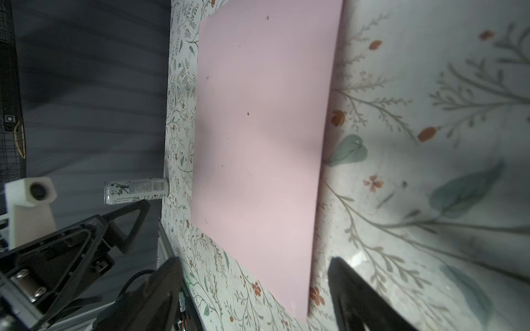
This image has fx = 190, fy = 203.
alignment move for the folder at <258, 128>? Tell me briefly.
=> Shift 5 millimetres to the right and 31 millimetres up.
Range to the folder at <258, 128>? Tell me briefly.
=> I'd say 186 millimetres.
